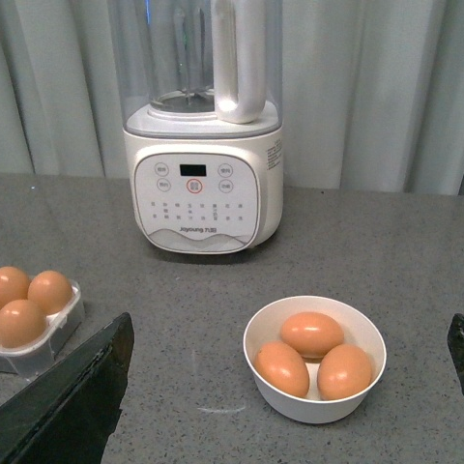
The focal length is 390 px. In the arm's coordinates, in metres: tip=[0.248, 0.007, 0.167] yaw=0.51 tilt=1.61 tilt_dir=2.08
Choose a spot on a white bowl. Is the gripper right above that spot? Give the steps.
White bowl: pixel (307, 410)
Going straight down, the gripper lands: below the picture
Error right in the picture ~ 0.032 m
Error up in the picture ~ 0.119 m
Picture right, in the arm's axes = (cos(yaw), sin(yaw)) = (cos(0.51), sin(0.51)) = (0.873, 0.488)
Picture up, in the arm's axes = (-sin(yaw), cos(yaw)) = (-0.488, 0.873)
Move = error right * picture right + error up * picture up = 0.032 * (0.873, 0.488) + 0.119 * (-0.488, 0.873) = (-0.030, 0.120) m
Target = tip + move = (0.248, 0.007) + (-0.030, 0.120) = (0.218, 0.127) m
Distance to move = sqrt((-0.030)**2 + 0.120**2) = 0.124 m
Lined up (within 0.02 m)? 0.124 >= 0.02, so no
